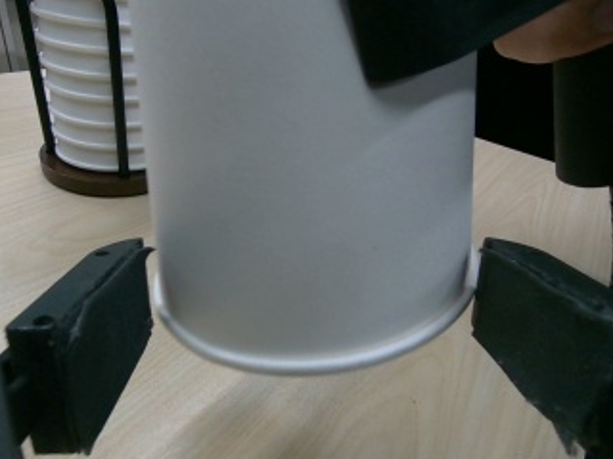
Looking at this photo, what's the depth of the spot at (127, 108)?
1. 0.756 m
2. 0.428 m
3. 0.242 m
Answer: 3.
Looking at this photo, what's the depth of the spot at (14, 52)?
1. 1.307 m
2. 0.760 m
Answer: 1.
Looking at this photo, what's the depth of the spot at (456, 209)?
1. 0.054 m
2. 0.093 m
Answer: 2.
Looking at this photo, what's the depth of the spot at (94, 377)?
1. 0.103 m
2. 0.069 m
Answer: 2.
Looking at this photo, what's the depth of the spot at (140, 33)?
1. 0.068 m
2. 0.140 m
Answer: 1.
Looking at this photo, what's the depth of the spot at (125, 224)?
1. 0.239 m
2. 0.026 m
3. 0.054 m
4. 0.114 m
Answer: 1.
